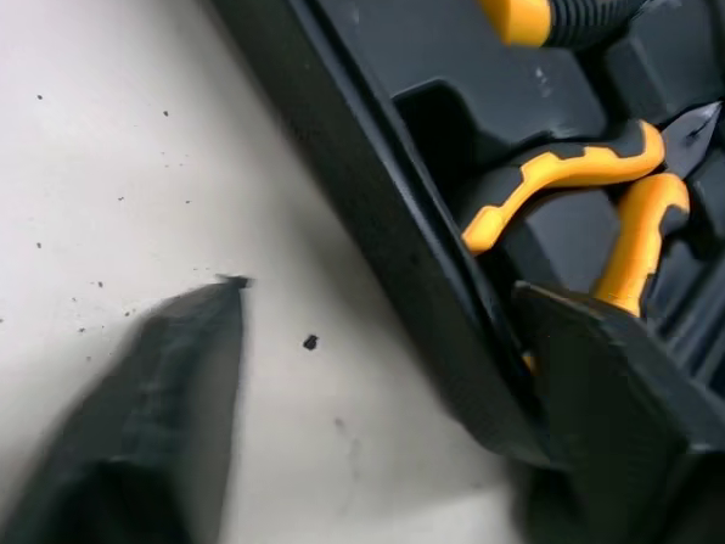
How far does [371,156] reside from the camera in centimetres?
9.0

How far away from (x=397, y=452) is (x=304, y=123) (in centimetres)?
8.0

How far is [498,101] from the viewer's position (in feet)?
0.368

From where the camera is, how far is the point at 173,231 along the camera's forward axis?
0.328 ft

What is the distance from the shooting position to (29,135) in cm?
9.1

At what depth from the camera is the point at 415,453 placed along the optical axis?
0.120 metres

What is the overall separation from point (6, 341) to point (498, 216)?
0.322ft

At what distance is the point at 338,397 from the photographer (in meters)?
0.111

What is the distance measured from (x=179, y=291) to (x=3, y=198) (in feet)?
0.116

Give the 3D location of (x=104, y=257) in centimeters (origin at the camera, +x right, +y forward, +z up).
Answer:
(-5.1, 9.3, 0.3)

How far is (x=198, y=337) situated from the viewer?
0.069 meters

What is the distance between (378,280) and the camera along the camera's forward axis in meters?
0.114

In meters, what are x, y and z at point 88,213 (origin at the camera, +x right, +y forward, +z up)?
(-0.054, 0.093, 0.012)

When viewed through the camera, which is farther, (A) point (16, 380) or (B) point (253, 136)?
(B) point (253, 136)

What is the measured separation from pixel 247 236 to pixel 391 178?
3.7cm

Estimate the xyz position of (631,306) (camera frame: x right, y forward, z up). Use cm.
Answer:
(6.6, 11.7, -0.8)

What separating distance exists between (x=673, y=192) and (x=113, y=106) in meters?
0.149

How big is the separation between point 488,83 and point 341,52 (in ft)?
0.132

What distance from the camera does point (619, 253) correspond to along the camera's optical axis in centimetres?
12.6

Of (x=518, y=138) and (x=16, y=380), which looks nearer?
(x=16, y=380)
